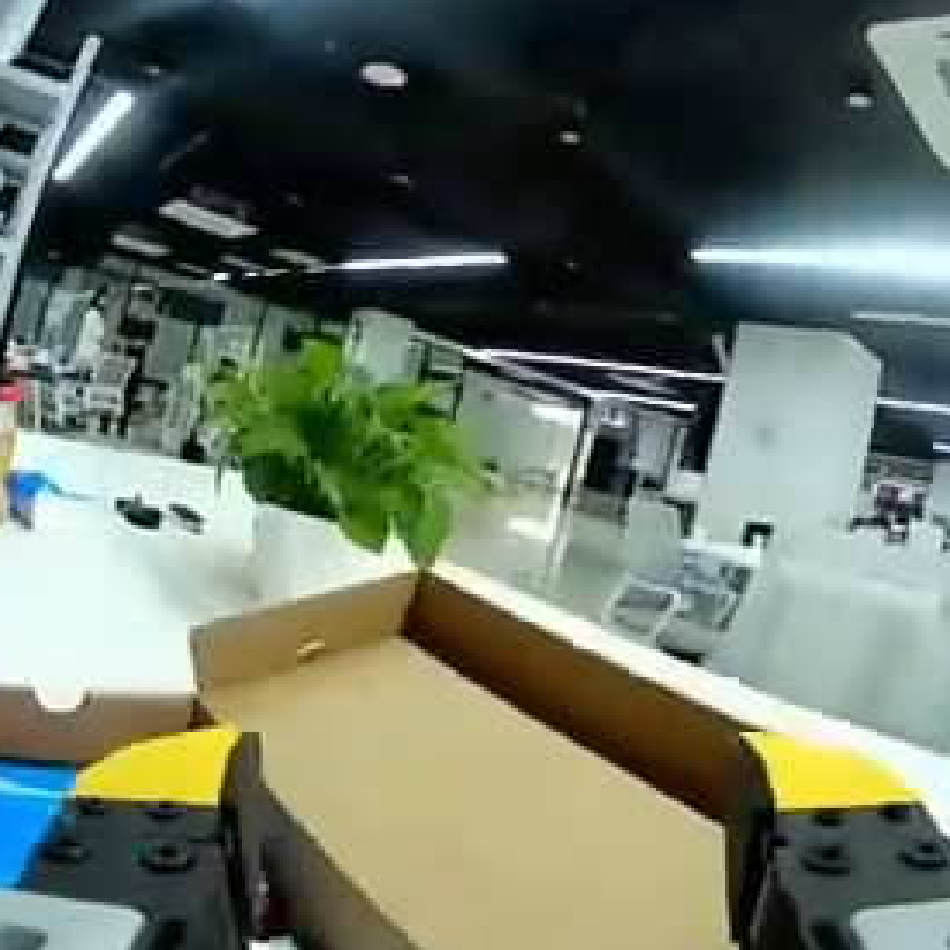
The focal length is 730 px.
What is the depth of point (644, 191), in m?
3.703
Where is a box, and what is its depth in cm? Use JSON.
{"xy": [495, 848], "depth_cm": 25.1}
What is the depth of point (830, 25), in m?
1.990
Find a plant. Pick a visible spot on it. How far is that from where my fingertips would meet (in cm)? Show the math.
Where the fingertips would meet: at (526, 712), depth: about 12.8 cm
Plant: at (350, 450), depth: about 81.8 cm
Forward = object depth - fingertip depth = 81.8 - 12.8 = 69.0 cm
Right of the fingertips: about -14.2 cm
Down from the fingertips: about -1.5 cm
Straight-line distance = sqrt(forward^2 + right^2 + down^2) = sqrt(69.0^2 + (-14.2)^2 + (-1.5)^2) = 70.5 cm
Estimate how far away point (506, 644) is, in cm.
38.1
